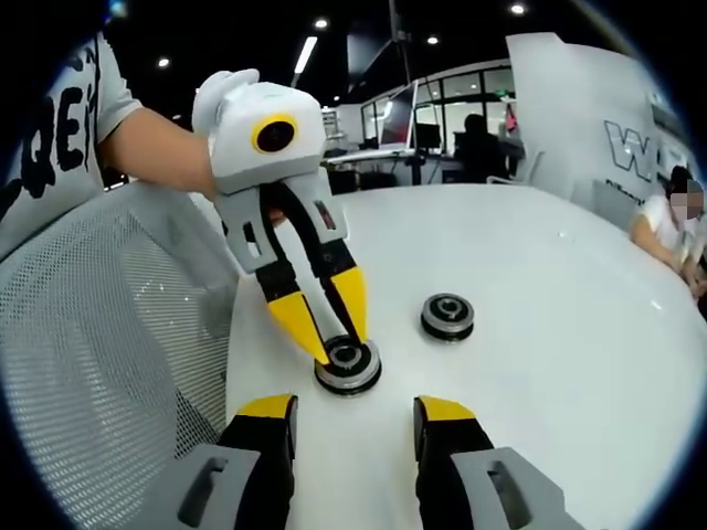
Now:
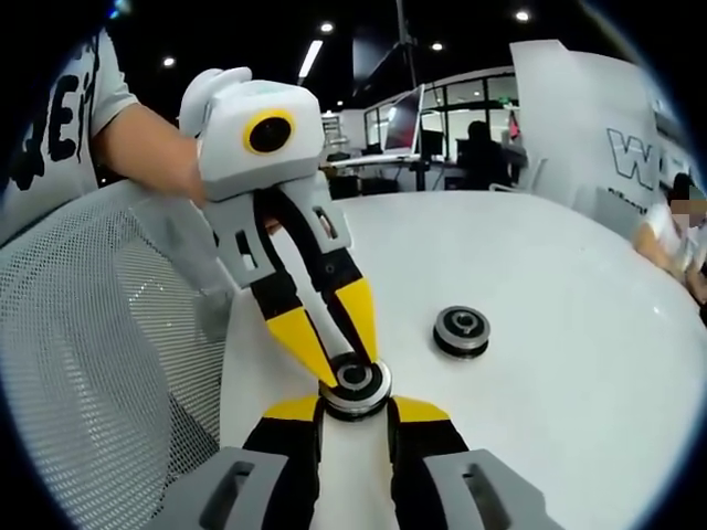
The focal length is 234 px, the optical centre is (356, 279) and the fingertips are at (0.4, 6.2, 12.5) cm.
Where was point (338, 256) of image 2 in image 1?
[335, 246]
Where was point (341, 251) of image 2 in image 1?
[338, 241]
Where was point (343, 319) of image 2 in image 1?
[337, 304]
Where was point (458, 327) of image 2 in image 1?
[444, 312]
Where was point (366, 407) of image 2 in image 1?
[356, 382]
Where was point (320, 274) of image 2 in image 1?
[319, 262]
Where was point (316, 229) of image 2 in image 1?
[316, 220]
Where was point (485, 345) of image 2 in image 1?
[470, 328]
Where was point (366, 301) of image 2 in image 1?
[359, 288]
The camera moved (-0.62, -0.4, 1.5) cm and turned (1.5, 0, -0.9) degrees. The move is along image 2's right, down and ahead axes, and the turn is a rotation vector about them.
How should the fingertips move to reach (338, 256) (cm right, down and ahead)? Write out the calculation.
In image 1: (335, 246)
Lens distortion: small
Without the rotation = (335, 246) rotated by (-1.5, 0, 0.9) degrees = (336, 252)
Disparity in y = 252 - 256 = -4 px, too small to triangulate
Depth ≈ 13.6 cm
Right of the camera = (x - centre x) × depth / focal length = (338 - 356) × 13.6 / 234 = -1.0 cm
Down from the camera = (y - centre y) × depth / focal length = (256 - 279) × 13.6 / 234 = -1.3 cm
From the fingertips = (right, down, depth) - fingertips = (-1.0, -1.3, 13.6) - (0.4, 6.2, 12.5) = (-1.4, -7.5, 1.1) cm
Would the fingertips close on that exact spot? no
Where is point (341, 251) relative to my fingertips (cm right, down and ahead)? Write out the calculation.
In image 1: (338, 241)
Lens distortion: small
Without the rotation = (338, 241) rotated by (-1.5, 0, 0.9) degrees = (339, 247)
Disparity in y = 247 - 251 = -4 px, too small to triangulate
Depth ≈ 13.7 cm
Right of the camera = (x - centre x) × depth / focal length = (341 - 356) × 13.7 / 234 = -0.9 cm
Down from the camera = (y - centre y) × depth / focal length = (251 - 279) × 13.7 / 234 = -1.6 cm
From the fingertips = (right, down, depth) - fingertips = (-0.9, -1.6, 13.7) - (0.4, 6.2, 12.5) = (-1.3, -7.8, 1.2) cm
Would the fingertips close on that exact spot? no
